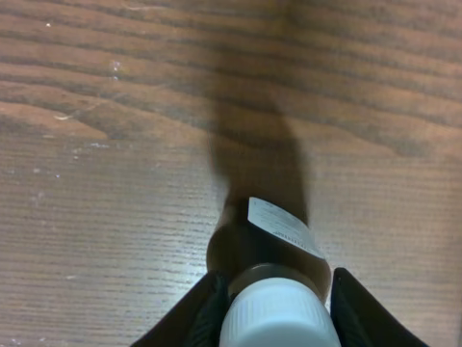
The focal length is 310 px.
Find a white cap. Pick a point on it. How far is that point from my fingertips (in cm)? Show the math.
Where the fingertips would meet: at (267, 285), depth ≈ 9.5 cm
White cap: at (278, 316), depth ≈ 7.0 cm
Ahead = object depth - fingertip depth = 7.0 - 9.5 = -2.5 cm
Right of the fingertips ≈ 0.3 cm
Down from the fingertips ≈ -0.2 cm
Total distance = √(ahead² + right² + down²) = √((-2.5)² + 0.3² + (-0.2)²) = 2.5 cm
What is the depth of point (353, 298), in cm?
7.5
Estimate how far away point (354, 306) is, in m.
0.072
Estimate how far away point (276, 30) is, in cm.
16.8
